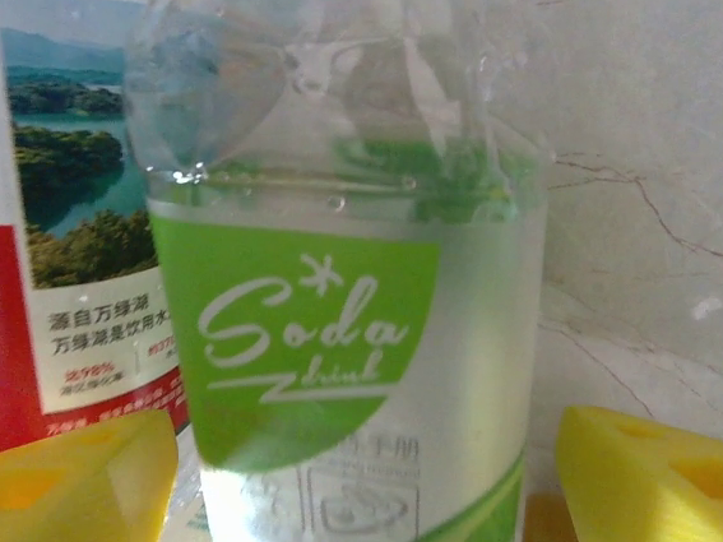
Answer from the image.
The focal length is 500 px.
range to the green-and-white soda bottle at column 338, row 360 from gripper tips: 0.038 metres
